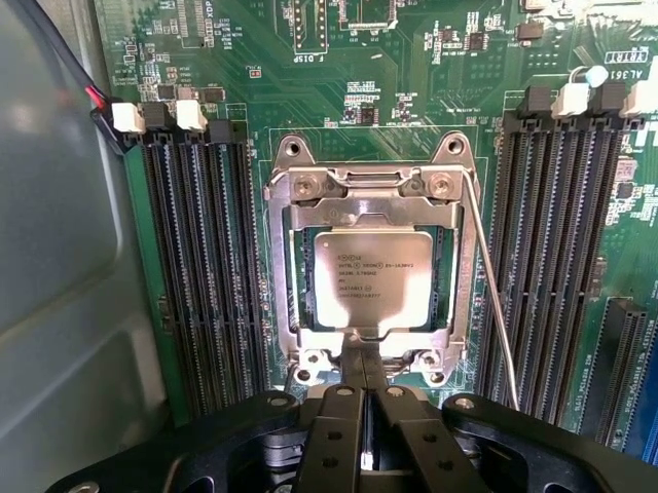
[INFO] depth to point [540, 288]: 6 inches
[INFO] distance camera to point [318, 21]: 5 inches
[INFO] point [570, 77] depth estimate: 5 inches
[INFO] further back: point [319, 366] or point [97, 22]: Point [319, 366]
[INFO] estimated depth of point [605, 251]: 6 inches
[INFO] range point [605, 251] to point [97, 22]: 8 inches
